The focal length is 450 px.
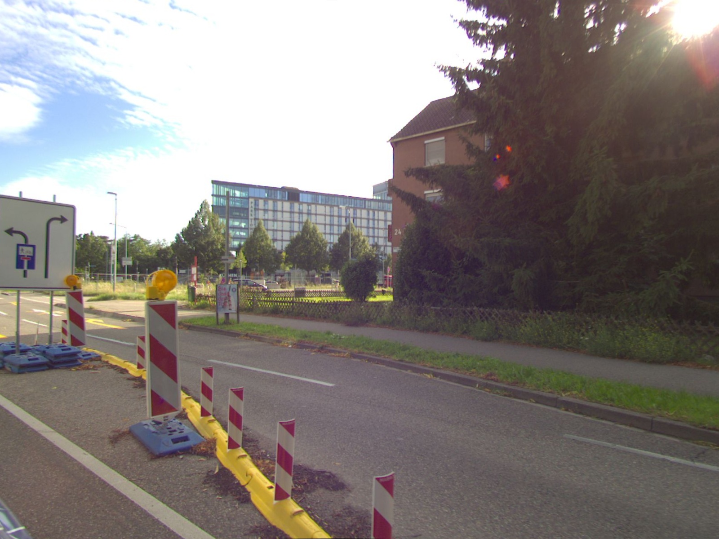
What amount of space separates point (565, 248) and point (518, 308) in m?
2.11

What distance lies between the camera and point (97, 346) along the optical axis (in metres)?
9.74

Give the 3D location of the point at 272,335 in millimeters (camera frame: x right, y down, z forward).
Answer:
(-2200, 1613, 11137)

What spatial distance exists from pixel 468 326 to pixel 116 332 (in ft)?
32.2

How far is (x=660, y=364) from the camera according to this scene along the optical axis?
7788 mm

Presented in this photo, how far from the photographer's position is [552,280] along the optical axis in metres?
11.9

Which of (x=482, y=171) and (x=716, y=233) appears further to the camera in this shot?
(x=482, y=171)

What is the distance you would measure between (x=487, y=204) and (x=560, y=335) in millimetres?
5417

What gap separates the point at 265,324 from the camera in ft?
41.8

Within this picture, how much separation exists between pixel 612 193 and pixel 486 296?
4587 millimetres

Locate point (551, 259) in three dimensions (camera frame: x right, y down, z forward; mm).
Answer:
(5135, -265, 12358)

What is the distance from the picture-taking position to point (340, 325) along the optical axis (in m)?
13.6

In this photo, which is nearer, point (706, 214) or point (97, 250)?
point (97, 250)

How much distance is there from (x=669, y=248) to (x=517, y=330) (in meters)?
5.23

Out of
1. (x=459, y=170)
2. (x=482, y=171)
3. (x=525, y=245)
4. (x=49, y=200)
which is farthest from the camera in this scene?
(x=459, y=170)

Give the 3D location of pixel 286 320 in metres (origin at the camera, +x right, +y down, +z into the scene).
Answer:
(-2.53, 1.71, 15.27)

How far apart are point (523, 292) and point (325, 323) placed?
6.17 meters

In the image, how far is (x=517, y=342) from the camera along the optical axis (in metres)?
9.83

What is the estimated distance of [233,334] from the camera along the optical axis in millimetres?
11829

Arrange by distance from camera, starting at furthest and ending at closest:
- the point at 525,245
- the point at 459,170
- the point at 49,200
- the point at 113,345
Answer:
1. the point at 459,170
2. the point at 525,245
3. the point at 113,345
4. the point at 49,200

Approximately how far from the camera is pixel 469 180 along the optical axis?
1474 cm

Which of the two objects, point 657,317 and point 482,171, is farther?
point 482,171

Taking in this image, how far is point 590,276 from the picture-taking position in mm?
11847
